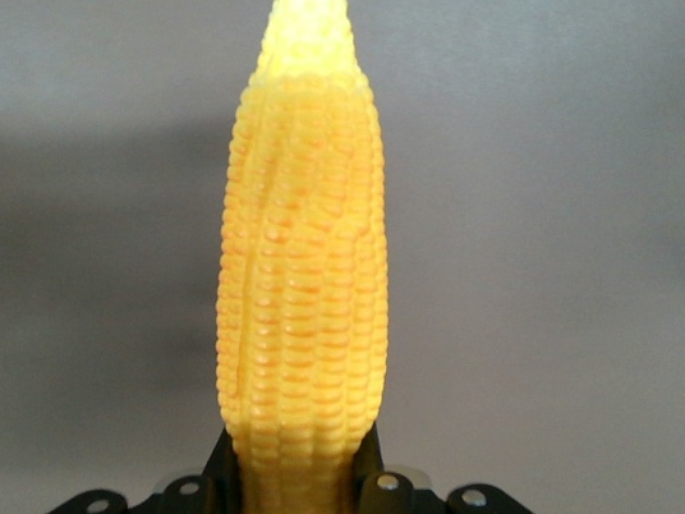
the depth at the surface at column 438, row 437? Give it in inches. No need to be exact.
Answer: 16 inches
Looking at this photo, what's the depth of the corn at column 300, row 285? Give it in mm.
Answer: 122 millimeters
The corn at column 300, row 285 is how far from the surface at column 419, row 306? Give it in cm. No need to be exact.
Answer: 25 centimeters
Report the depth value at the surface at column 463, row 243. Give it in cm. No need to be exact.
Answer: 34 centimeters
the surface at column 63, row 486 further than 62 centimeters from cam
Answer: no
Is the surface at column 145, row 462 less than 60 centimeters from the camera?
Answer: yes
